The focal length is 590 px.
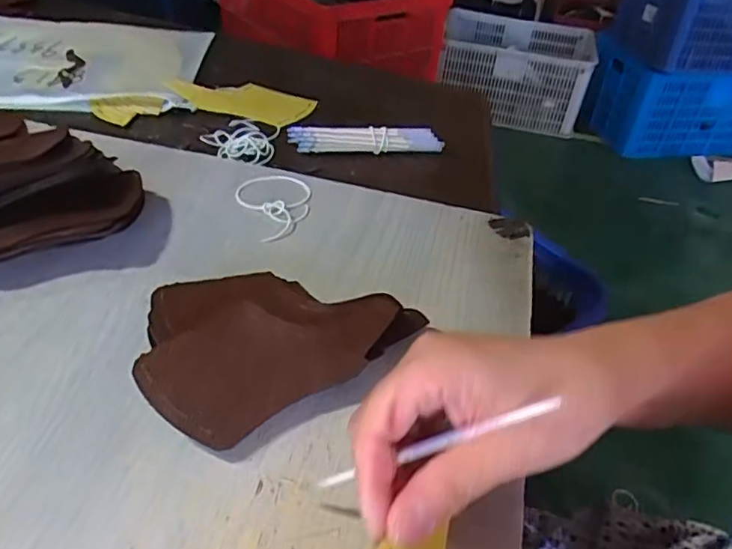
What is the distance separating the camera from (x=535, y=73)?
7.719 ft

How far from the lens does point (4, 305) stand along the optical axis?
36.9 centimetres

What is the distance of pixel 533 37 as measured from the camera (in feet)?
8.455

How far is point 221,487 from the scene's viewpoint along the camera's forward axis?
28.9cm

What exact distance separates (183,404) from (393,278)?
18.3cm

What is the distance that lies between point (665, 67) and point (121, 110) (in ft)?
6.769

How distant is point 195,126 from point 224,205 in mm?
152

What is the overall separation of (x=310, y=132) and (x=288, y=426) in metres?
0.316

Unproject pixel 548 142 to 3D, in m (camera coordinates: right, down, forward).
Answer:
(0.751, -0.545, 2.407)

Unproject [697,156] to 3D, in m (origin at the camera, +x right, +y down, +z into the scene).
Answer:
(1.300, -0.464, 2.306)

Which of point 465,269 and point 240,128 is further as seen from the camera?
point 240,128

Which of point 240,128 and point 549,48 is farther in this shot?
point 549,48

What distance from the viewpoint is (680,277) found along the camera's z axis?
1853mm

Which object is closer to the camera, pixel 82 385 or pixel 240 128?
pixel 82 385

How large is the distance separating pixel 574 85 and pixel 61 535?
7.961 feet

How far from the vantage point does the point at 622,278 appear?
1.834m

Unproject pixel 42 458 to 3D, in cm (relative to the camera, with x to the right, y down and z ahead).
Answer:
(-16.1, 9.1, 29.5)

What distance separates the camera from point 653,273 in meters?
1.850

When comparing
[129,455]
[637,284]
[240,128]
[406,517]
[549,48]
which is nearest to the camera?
[406,517]

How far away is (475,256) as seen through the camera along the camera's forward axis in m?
0.448

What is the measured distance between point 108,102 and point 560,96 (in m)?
2.104

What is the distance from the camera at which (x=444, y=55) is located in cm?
241.3

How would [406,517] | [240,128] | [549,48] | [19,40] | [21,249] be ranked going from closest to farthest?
[406,517]
[21,249]
[240,128]
[19,40]
[549,48]
